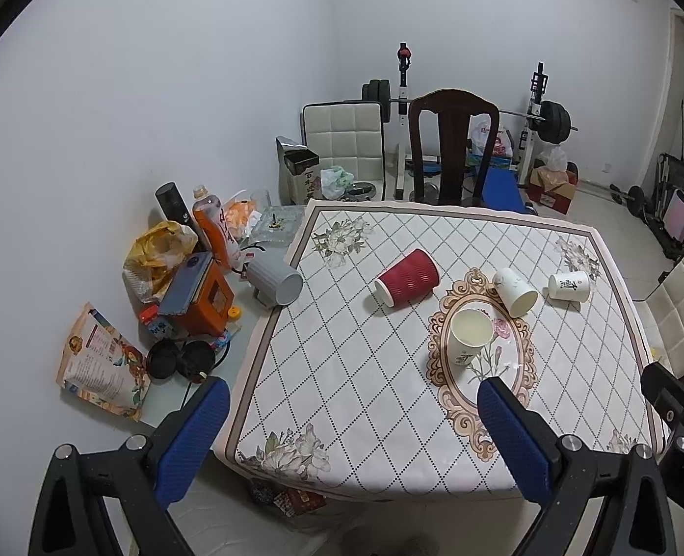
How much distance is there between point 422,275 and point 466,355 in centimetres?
17.6

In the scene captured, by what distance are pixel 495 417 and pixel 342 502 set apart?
71.4cm

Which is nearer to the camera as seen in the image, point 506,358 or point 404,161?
point 506,358

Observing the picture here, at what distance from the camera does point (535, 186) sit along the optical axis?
74.57 inches

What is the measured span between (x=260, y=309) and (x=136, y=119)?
0.516m

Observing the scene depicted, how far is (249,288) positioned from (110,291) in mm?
324

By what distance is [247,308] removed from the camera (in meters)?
0.640

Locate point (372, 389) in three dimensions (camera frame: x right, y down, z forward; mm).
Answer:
(51, 189, 485)

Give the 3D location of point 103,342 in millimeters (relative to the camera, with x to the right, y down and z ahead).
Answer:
(-453, 116, 430)

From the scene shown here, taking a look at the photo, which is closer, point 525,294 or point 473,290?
point 525,294

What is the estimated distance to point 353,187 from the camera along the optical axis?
144.0 cm

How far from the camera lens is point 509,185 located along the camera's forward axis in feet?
5.614

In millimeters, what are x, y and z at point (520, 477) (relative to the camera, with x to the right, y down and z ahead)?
(55, 61, 65)

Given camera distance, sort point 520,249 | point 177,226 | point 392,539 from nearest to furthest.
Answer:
1. point 177,226
2. point 520,249
3. point 392,539

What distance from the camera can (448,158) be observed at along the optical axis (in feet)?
4.084

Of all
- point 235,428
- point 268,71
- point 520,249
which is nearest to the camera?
point 235,428

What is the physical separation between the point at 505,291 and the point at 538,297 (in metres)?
0.117

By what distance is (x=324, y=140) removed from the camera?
1.429m

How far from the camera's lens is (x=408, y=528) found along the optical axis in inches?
31.13

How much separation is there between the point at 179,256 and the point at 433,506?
45.20 inches

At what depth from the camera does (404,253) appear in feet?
2.275

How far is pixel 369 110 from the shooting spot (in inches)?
51.26

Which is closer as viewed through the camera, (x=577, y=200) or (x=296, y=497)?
(x=296, y=497)
